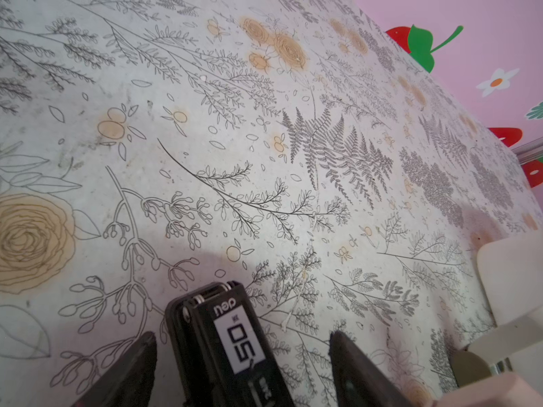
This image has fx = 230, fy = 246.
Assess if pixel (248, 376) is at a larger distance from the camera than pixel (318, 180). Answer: no
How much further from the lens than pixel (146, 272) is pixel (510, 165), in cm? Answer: 51.0
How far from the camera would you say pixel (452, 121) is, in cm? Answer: 48.4
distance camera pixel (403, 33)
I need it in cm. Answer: 49.4
